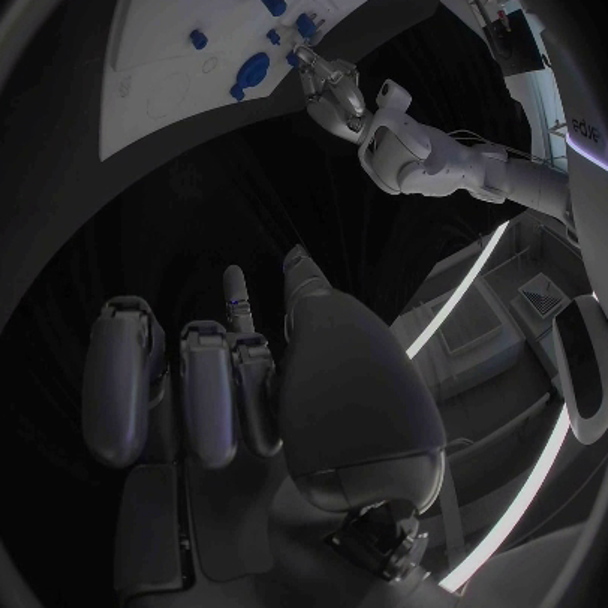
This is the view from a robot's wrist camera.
Looking through the camera, the surface at (432, 357) is about 2.00 metres away.
The Euclidean distance from the surface at (432, 357) to the surface at (140, 131) measures 2.55 metres.
The camera depth at the surface at (207, 134) is 0.34 metres.
Relative to the camera, the surface at (150, 152) sits at a depth of 0.23 metres.
The 3D distance between the surface at (186, 111) and the surface at (177, 107) comes to 0.03 metres.
